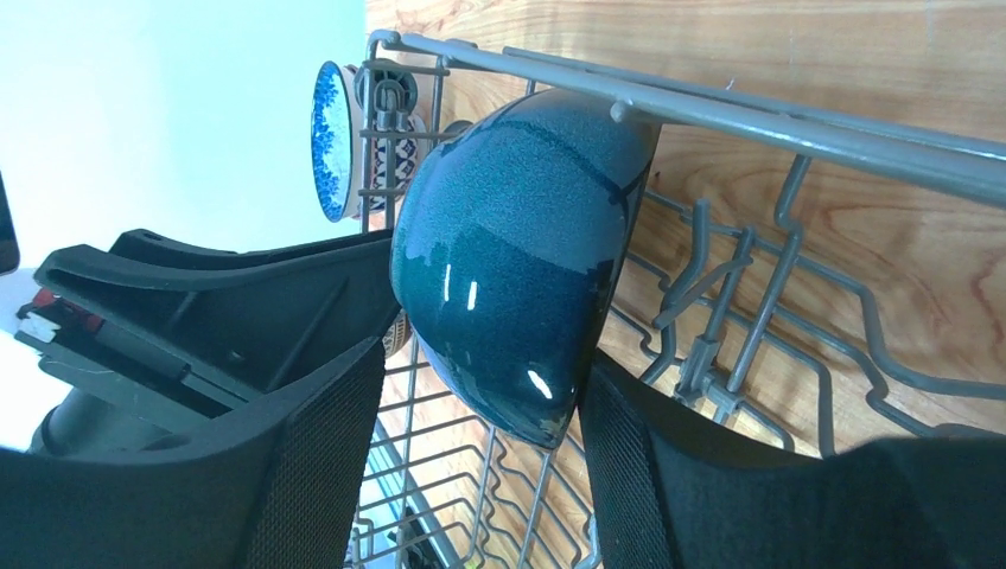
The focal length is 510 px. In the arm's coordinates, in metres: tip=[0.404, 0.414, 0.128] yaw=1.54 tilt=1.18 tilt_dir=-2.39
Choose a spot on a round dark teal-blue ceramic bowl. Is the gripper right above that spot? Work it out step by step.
Round dark teal-blue ceramic bowl: pixel (526, 192)
Going straight down, the gripper lands at: (703, 312)
Offset right in the picture ≈ 0.024 m (measured in the arm's xy plane; from this camera angle, the point appears left of the landing spot)
Offset up in the picture ≈ 0.044 m
Picture right, in the arm's axes = (cos(yaw), sin(yaw)) = (cos(1.54), sin(1.54)) = (0.031, 1.000)
Picture up, in the arm's axes = (-sin(yaw), cos(yaw)) = (-1.000, 0.031)
Move = offset right × picture right + offset up × picture up = 0.024 × (0.031, 1.000) + 0.044 × (-1.000, 0.031) = (-0.043, 0.025) m
Goal = tip + move = (0.404, 0.414) + (-0.043, 0.025) = (0.361, 0.439) m
Distance to move = √((-0.043)² + 0.025²) = 0.050 m
Lined up (within 0.02 m)? 0.050 ≥ 0.02, so no
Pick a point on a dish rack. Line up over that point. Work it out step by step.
Dish rack: pixel (948, 162)
Going straight down, the gripper lands at: (703, 312)
Offset right in the picture ≈ 0.102 m
Offset up in the picture ≈ 0.046 m
Picture right, in the arm's axes = (cos(yaw), sin(yaw)) = (cos(1.54), sin(1.54)) = (0.031, 1.000)
Picture up, in the arm's axes = (-sin(yaw), cos(yaw)) = (-1.000, 0.031)
Move = offset right × picture right + offset up × picture up = 0.102 × (0.031, 1.000) + 0.046 × (-1.000, 0.031) = (-0.043, 0.103) m
Goal = tip + move = (0.404, 0.414) + (-0.043, 0.103) = (0.361, 0.517) m
Distance to move = √((-0.043)² + 0.103²) = 0.112 m
Lined up before moving (within 0.02 m)? 0.112 ≥ 0.02, so no
